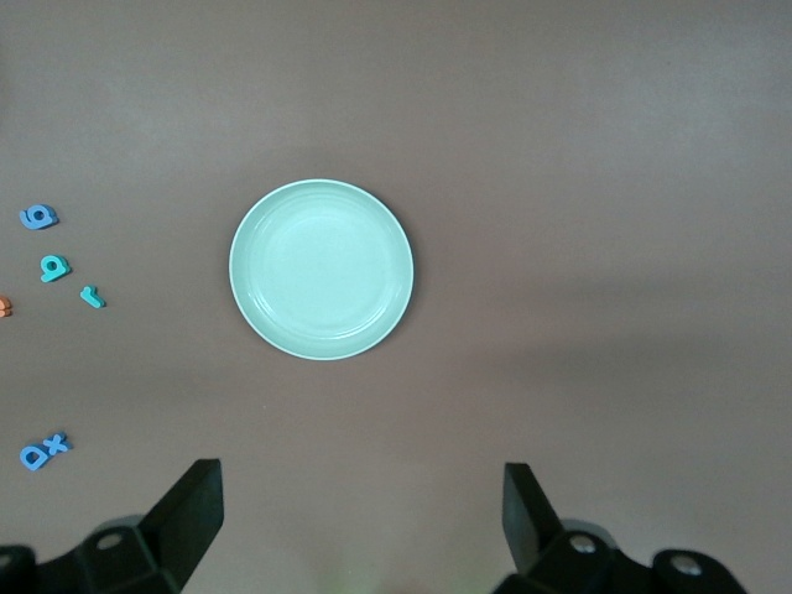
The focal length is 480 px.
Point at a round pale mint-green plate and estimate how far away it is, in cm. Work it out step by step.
Pixel: (319, 265)
Opposite edges: (229, 269), (412, 269)
Span in pixels = 412 - 229 = 183 px
True span ≈ 19.8 cm
Distance from the camera = focal length · true span / span in pixels = 480 · 19.8 / 183 = 51.9 cm
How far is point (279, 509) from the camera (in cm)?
61.5
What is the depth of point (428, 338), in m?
0.558
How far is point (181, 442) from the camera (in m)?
0.594
